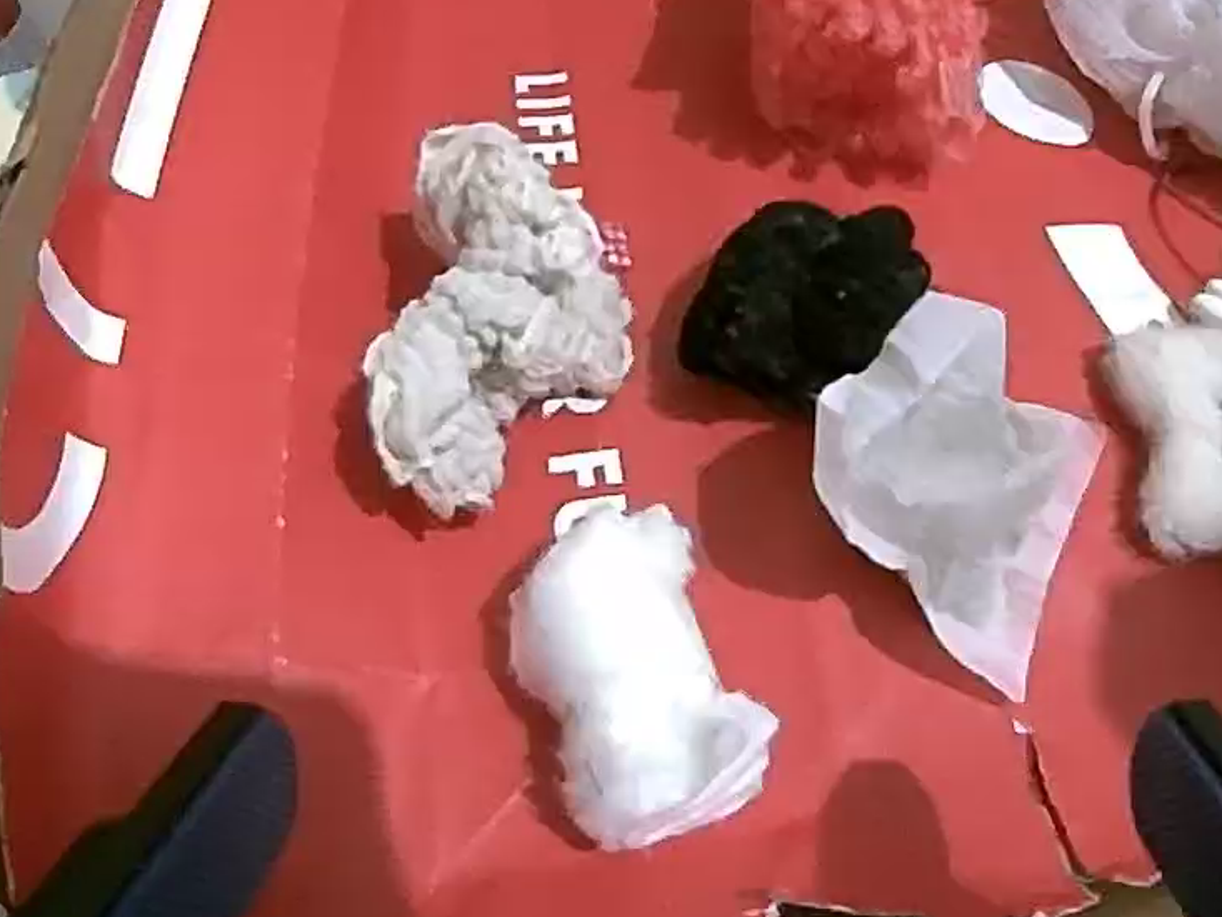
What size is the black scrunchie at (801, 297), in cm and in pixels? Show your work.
Real span ≈ 3.6 cm
Opposite edges: (733, 387), (868, 209)
Apparent span = √((868 − 733)² + (387 − 209)²) = 223 px
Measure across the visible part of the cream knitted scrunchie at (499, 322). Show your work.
Real span ≈ 5.6 cm
Opposite edges: (457, 516), (546, 170)
Apparent span = √((546 − 457)² + (516 − 170)²) = 357 px
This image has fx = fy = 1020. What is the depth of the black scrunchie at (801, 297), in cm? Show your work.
Depth = focal length × real span ÷ apparent span = 1020 × 3.6 ÷ 223 = 16.5 cm
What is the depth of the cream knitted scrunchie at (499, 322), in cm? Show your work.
Depth = focal length × real span ÷ apparent span = 1020 × 5.6 ÷ 357 = 16.0 cm
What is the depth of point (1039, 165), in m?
0.219
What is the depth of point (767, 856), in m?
0.140
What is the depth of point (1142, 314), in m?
0.197
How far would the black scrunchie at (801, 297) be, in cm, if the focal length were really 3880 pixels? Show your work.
Depth = focal length × real span ÷ apparent span = 3880 × 3.6 ÷ 223 = 62.6 cm
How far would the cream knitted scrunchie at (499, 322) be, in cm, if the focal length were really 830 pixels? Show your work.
Depth = focal length × real span ÷ apparent span = 830 × 5.6 ÷ 357 = 13.0 cm
